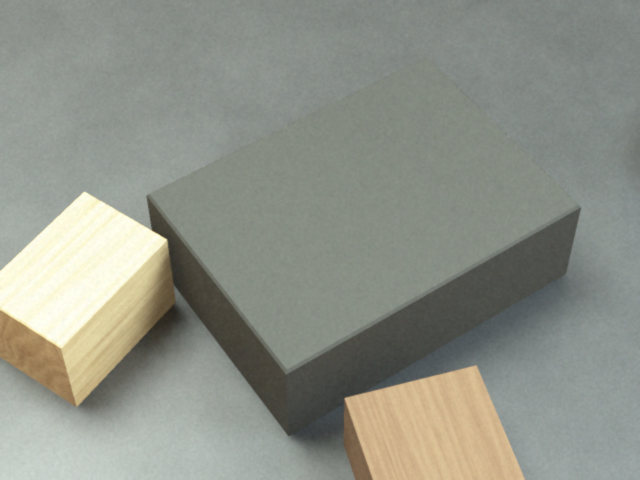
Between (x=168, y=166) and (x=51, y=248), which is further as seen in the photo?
(x=168, y=166)

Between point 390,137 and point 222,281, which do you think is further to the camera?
point 390,137

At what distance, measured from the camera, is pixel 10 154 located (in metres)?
0.492

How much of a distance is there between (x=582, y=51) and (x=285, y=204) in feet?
0.510

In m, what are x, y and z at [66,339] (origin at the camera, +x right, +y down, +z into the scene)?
(-0.073, 0.029, 0.403)

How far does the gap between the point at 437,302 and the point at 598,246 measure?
7.7 centimetres

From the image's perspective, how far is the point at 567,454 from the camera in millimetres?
417

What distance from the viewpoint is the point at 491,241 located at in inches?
16.57

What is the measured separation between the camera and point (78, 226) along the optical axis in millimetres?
428

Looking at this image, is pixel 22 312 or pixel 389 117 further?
pixel 389 117

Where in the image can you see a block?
[82,297]

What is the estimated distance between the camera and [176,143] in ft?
1.623

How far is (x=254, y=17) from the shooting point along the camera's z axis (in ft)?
1.754

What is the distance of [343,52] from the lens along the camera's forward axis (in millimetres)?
523

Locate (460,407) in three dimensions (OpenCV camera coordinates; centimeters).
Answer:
(4.0, 4.8, 39.6)

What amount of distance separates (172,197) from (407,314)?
0.083m

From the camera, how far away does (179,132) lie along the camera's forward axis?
0.498 metres

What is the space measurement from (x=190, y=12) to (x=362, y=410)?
0.206 metres
